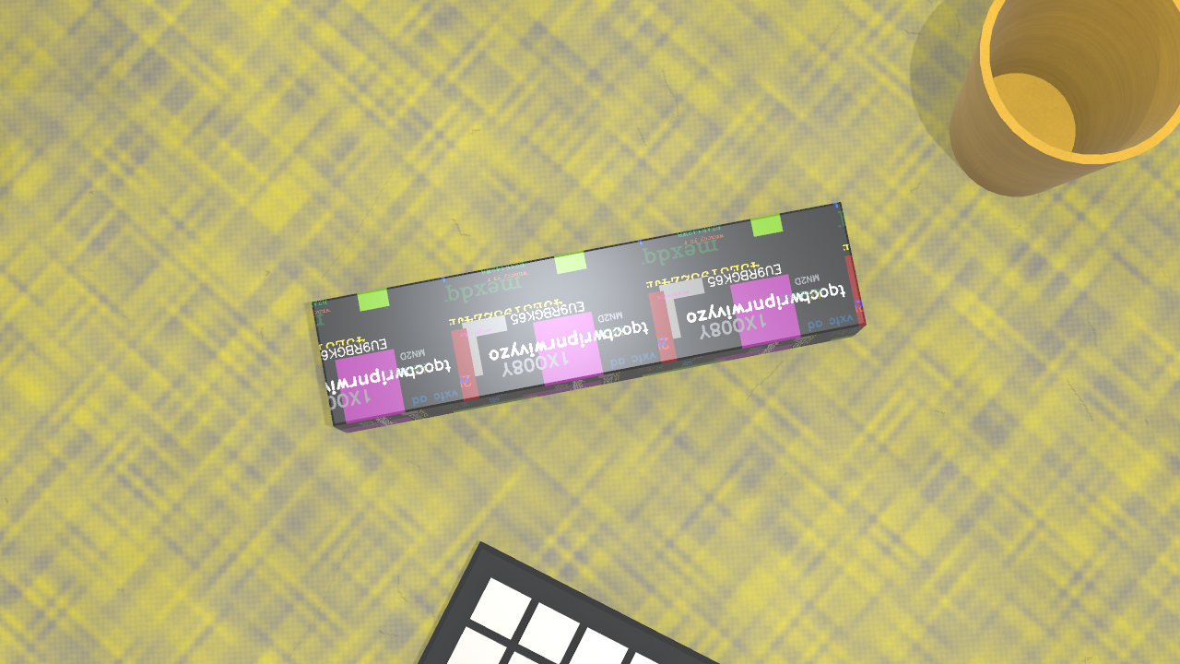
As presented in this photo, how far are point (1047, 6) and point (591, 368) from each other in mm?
196

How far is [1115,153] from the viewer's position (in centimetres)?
61.9

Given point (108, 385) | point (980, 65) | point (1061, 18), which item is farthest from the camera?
point (108, 385)

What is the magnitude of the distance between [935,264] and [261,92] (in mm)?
256

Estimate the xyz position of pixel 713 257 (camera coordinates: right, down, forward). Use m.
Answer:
(0.043, -0.026, 0.690)

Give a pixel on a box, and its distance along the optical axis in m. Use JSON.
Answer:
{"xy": [588, 318], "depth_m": 0.688}

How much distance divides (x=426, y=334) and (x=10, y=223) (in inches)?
6.58

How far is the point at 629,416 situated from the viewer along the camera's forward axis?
2.372 ft

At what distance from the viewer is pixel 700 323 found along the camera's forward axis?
688 millimetres

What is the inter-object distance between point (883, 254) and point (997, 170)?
0.198 feet

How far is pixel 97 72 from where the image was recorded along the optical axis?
738mm

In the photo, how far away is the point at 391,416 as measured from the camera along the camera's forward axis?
2.260ft

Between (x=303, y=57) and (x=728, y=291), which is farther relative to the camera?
(x=303, y=57)

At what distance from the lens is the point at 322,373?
725 millimetres

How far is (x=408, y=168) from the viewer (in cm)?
73.4

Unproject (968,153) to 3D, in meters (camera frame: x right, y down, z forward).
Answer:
(0.134, -0.063, 0.705)

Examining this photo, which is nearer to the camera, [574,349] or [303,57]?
[574,349]

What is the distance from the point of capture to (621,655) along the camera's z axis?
697 mm
